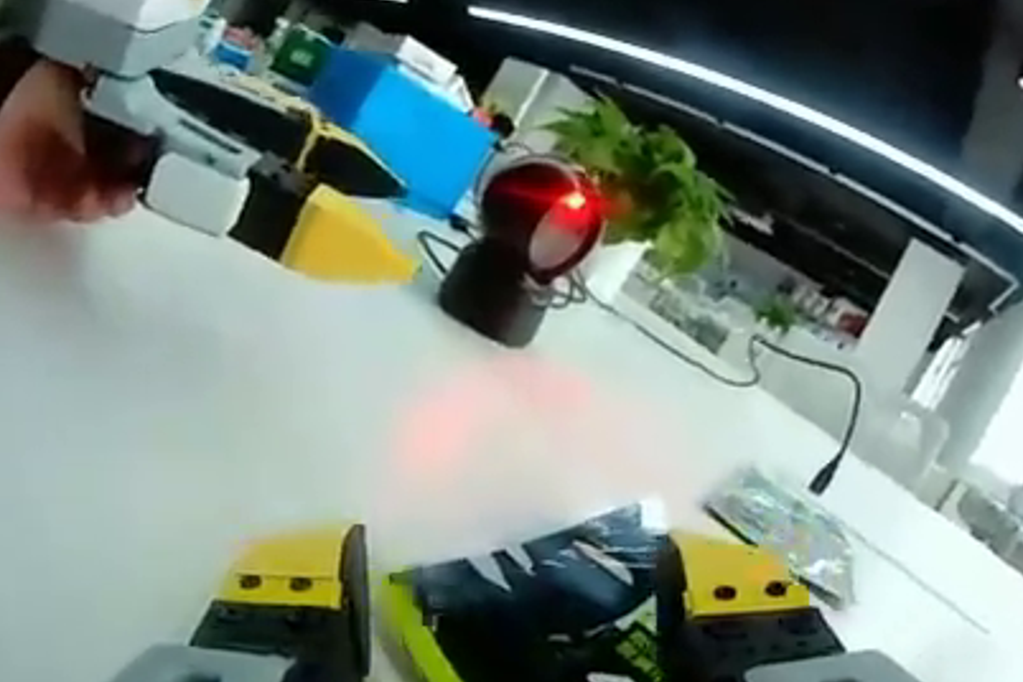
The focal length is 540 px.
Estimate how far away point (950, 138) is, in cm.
279.0
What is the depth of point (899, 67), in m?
2.61
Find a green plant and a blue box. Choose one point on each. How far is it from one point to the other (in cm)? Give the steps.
Green plant: pixel (665, 207), depth ≈ 84.0 cm
Blue box: pixel (365, 92), depth ≈ 58.8 cm
Offset across the image ≈ 42.0 cm
Depth offset = 84.0 - 58.8 = 25.2 cm
Total distance = √(offset across the image² + depth offset²) = √(42.0² + 25.2²) = 49.0 cm
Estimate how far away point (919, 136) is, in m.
3.05
